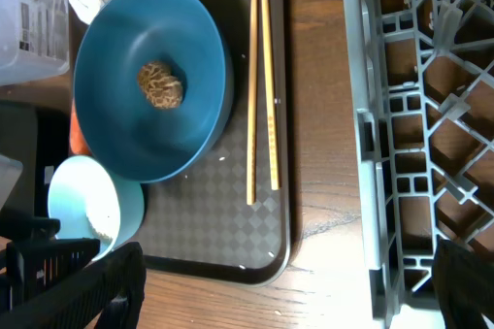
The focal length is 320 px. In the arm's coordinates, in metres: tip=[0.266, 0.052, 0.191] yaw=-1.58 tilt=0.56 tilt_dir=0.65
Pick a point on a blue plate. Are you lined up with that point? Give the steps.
Blue plate: at (119, 125)
Spot straight below the gripper: (372, 193)
Offset right in the image ≈ -0.293 m
Offset up in the image ≈ 0.067 m
Image right, in the arm's axes = (cos(yaw), sin(yaw)) = (cos(-1.58), sin(-1.58)) = (-0.009, -1.000)
Image up, in the arm's axes = (-sin(yaw), cos(yaw)) = (1.000, -0.009)
Move = offset right × image right + offset up × image up = -0.293 × (-0.009, -1.000) + 0.067 × (1.000, -0.009) = (0.070, 0.292) m
Goal = tip + move = (0.266, 0.052) + (0.070, 0.292) = (0.336, 0.344) m
Distance to move = √(0.070² + 0.292²) = 0.300 m
Lined up (within 0.02 m)? 0.300 ≥ 0.02, so no
